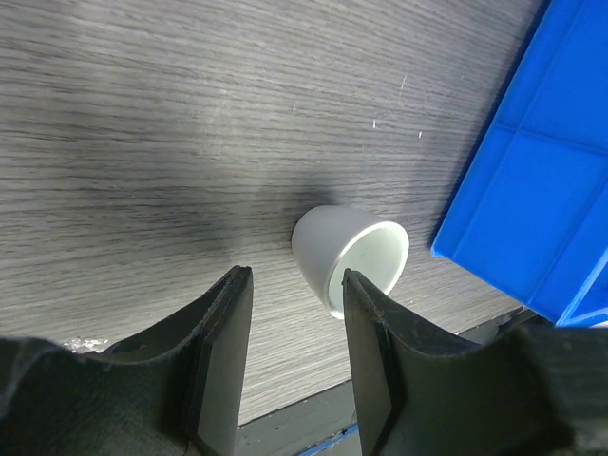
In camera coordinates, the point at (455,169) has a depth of 22.3 centimeters.
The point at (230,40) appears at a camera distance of 11.8 centimeters.
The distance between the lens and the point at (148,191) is 12.4 centimeters.
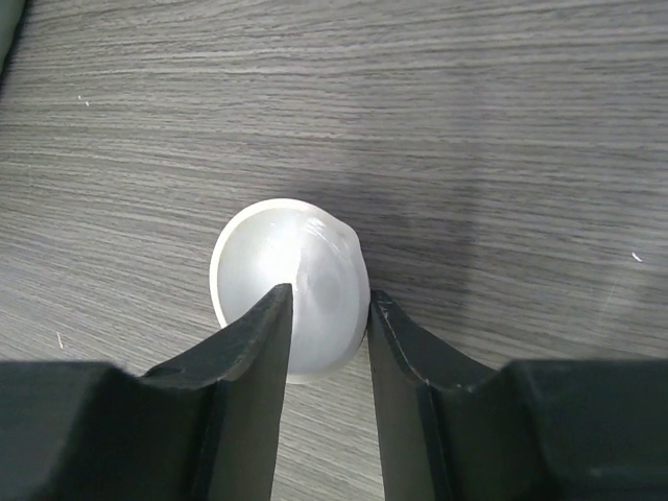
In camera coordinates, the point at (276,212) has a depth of 13.9 centimeters.
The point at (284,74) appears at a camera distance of 15.3 centimeters.
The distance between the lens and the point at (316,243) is 13.5 centimeters.
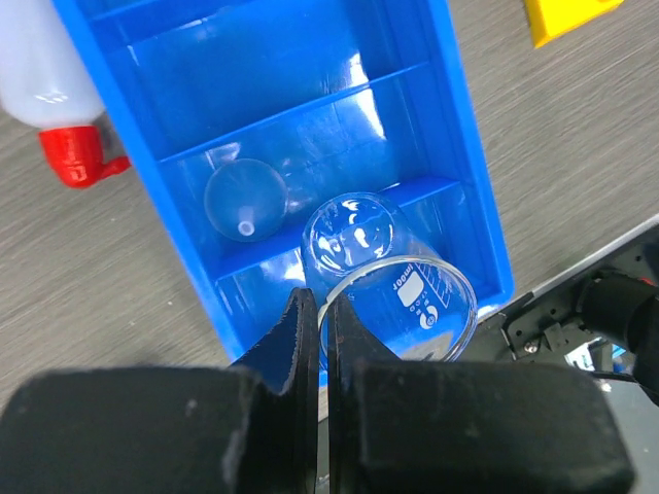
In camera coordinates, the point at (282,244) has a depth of 29.0 centimeters.
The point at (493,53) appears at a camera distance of 32.6 centimeters.
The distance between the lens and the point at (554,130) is 35.3 centimeters.
